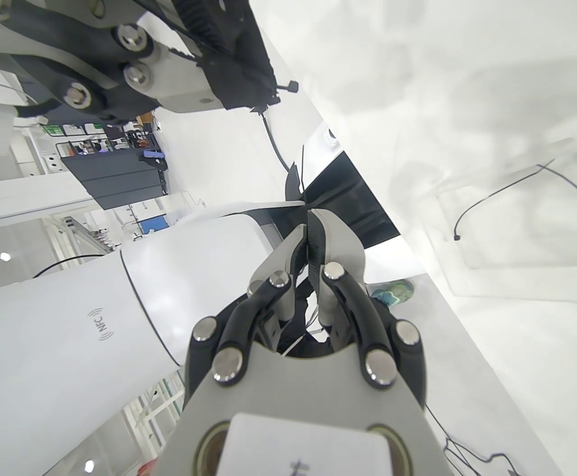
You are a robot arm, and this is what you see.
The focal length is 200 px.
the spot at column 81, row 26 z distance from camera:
2.6 in
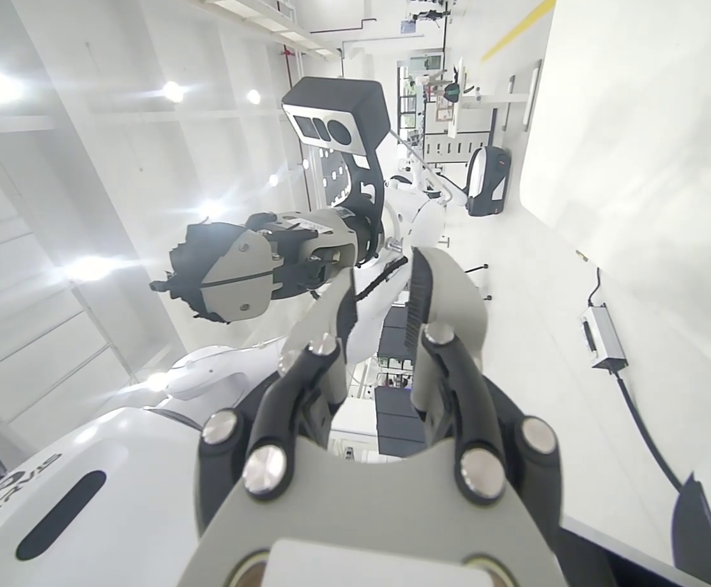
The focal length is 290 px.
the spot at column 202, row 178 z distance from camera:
198.7 in
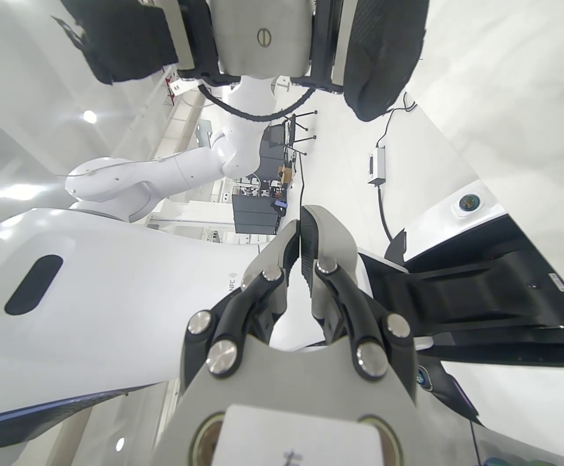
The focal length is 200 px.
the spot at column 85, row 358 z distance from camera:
9.2 in
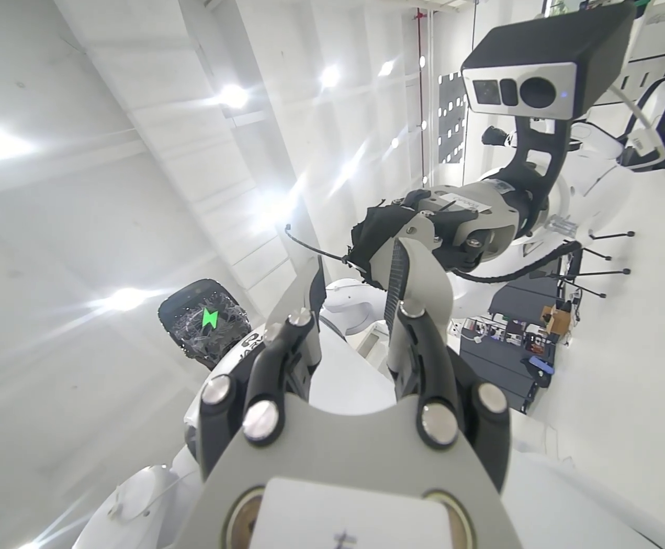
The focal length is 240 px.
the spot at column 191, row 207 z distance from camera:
144.8 in
